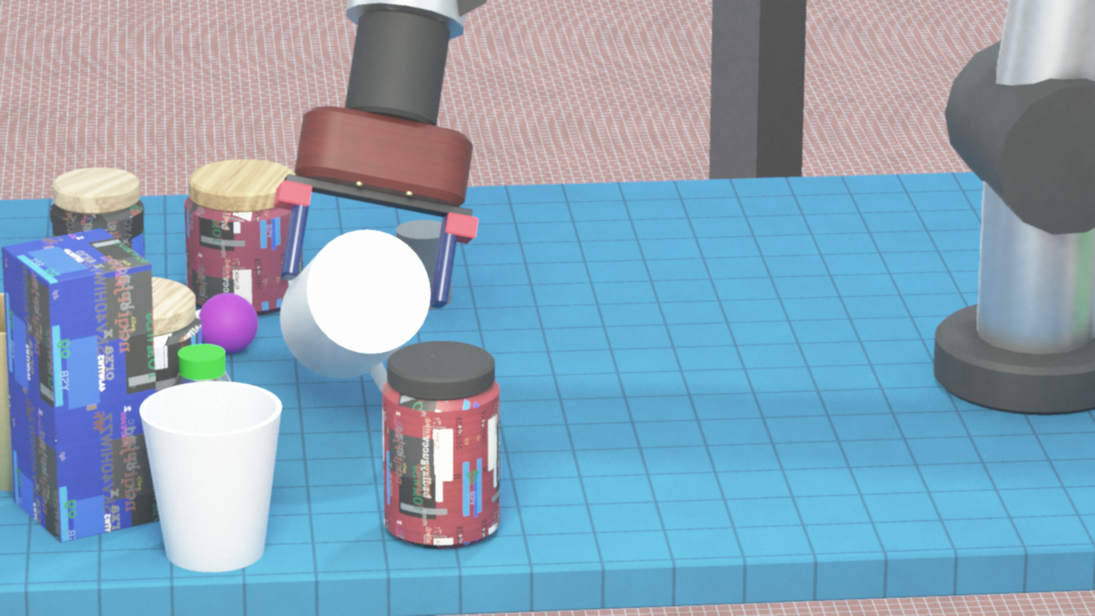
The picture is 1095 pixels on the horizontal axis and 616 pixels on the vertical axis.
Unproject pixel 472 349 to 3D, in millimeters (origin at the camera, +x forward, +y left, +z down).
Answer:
(2540, 47, 26)

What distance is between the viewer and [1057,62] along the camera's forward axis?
2682 mm

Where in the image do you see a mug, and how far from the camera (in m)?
(355, 306), 2.612 m

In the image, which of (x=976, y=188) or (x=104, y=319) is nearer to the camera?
(x=104, y=319)

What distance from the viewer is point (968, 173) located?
3.21 meters

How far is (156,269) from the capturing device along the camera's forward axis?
3.00m

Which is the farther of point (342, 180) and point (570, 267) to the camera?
point (570, 267)

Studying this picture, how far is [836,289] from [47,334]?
0.70 m

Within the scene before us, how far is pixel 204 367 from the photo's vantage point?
2.59 meters

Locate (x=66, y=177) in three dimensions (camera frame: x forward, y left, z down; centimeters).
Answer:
(286.1, 34.1, -9.3)

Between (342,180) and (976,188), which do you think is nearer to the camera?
(342,180)

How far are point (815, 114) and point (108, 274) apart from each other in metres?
2.86

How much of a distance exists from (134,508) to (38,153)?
2.61 metres

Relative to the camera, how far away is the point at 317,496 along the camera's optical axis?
2.61m

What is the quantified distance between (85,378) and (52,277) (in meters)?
0.07

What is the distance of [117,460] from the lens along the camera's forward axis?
8.350 feet

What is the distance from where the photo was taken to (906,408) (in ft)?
9.04

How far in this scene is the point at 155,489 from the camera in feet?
8.22

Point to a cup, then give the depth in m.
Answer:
(212, 470), 2.469 m
